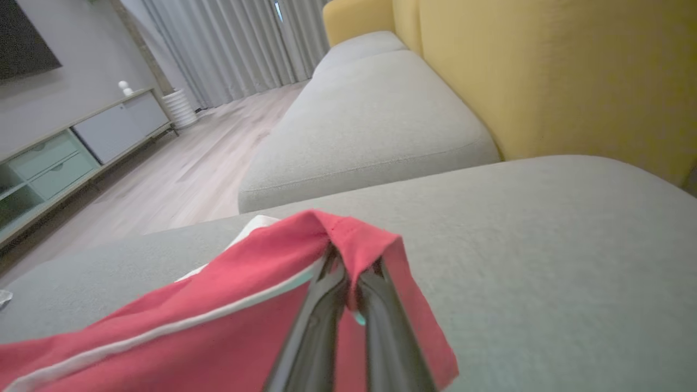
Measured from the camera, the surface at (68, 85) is 82.1in away.
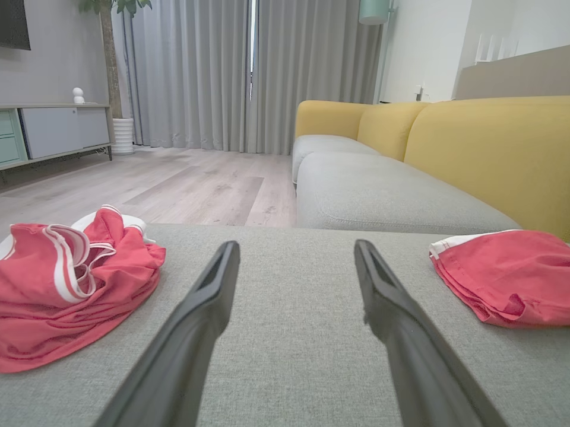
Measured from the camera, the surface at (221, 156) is 131.4in away.
